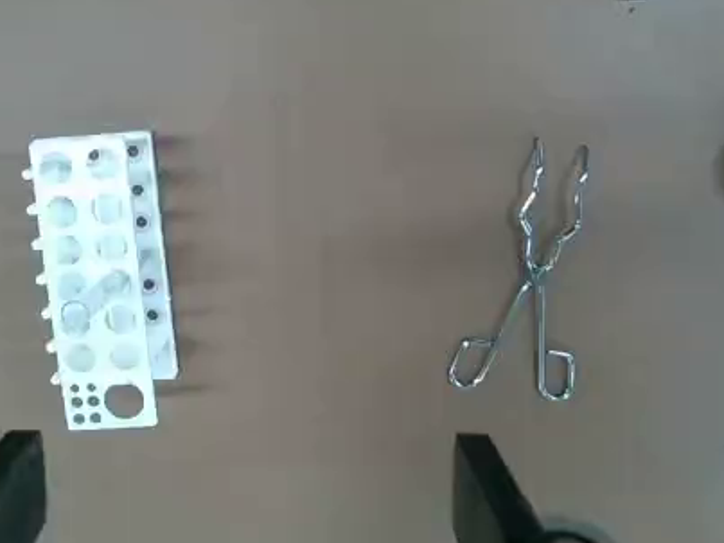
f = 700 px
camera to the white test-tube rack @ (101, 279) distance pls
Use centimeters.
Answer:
roughly 51.6 cm
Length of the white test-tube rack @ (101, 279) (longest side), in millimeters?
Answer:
roughly 223 mm
